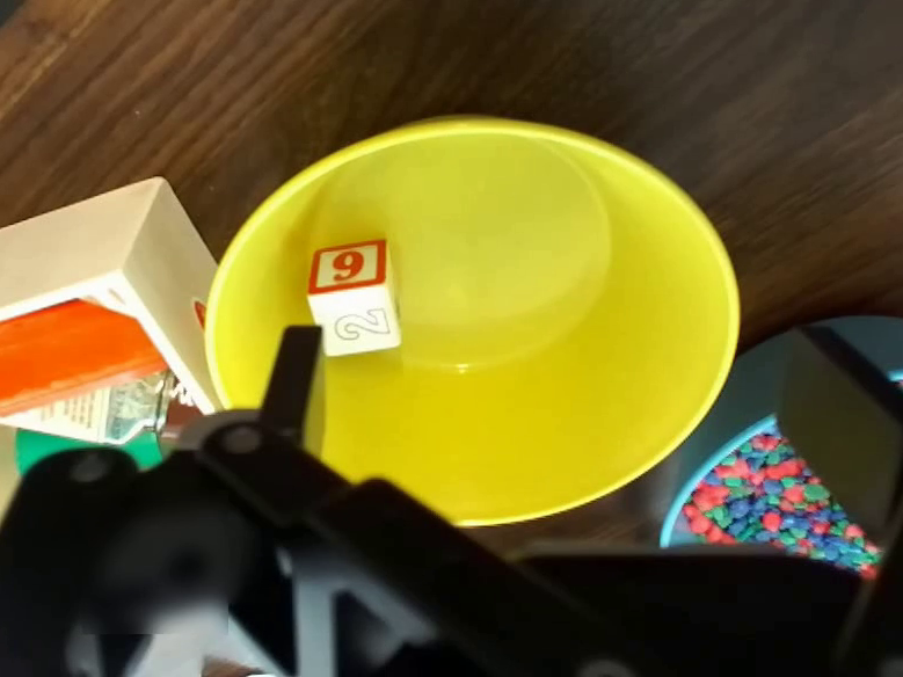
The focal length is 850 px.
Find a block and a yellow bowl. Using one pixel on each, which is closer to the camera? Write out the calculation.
Block: pixel (351, 284), depth ≈ 30.7 cm
Yellow bowl: pixel (547, 383), depth ≈ 35.5 cm
Compare the depths: 30.7 < 35.5
Closer: block
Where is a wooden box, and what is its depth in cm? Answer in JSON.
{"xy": [114, 252], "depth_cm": 28.3}
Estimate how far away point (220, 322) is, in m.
0.279
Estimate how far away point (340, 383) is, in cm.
35.0
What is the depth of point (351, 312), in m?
0.311
